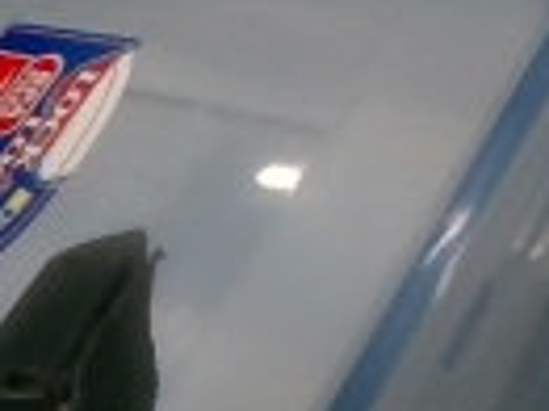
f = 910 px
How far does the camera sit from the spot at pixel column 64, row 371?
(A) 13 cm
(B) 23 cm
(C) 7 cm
(C) 7 cm
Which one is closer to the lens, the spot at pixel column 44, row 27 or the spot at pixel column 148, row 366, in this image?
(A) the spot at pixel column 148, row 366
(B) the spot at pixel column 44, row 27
(A) the spot at pixel column 148, row 366
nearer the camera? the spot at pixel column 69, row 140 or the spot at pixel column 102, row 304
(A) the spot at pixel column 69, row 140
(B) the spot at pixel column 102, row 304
(B) the spot at pixel column 102, row 304
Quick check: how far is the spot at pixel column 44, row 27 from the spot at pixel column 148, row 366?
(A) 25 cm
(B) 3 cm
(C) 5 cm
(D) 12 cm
(D) 12 cm
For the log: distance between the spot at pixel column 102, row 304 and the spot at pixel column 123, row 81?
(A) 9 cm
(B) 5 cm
(A) 9 cm
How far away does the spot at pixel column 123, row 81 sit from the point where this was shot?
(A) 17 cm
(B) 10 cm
(A) 17 cm
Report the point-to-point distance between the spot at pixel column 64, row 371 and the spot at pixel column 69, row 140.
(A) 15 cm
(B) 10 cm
(B) 10 cm
